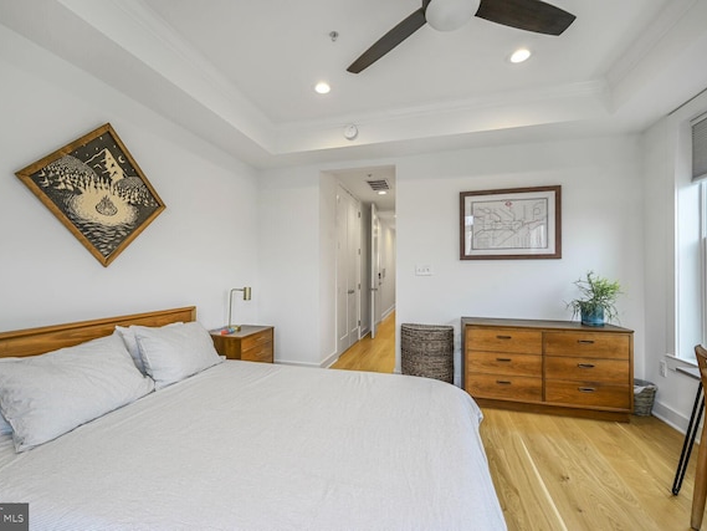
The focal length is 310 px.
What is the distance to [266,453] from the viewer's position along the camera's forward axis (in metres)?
1.12

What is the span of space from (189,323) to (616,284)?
3.51m

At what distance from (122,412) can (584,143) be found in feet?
13.5

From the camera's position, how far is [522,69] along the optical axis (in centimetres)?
239

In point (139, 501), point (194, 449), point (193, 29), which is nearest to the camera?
point (139, 501)

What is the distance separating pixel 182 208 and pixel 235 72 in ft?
3.87

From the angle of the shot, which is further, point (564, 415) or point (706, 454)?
point (564, 415)

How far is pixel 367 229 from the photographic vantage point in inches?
239

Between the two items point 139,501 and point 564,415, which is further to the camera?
point 564,415

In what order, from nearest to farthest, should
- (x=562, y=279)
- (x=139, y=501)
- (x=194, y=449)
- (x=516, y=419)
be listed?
(x=139, y=501) → (x=194, y=449) → (x=516, y=419) → (x=562, y=279)

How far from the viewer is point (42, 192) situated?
1.64m

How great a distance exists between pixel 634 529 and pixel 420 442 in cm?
122

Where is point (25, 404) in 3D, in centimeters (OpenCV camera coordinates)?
(-131, 55, 118)

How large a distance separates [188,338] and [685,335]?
3.67 m

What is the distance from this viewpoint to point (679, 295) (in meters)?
2.50

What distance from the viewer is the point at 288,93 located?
268cm

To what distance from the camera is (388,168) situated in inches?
141

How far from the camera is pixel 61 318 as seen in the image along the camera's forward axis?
68.8 inches

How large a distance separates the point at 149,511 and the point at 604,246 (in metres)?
3.71

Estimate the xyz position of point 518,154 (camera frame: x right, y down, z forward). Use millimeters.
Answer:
(1626, -1096, 3152)

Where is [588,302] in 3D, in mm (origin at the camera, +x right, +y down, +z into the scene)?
(2016, 321, 2773)

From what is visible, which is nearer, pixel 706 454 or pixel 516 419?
pixel 706 454

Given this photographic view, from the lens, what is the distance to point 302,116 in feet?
10.1
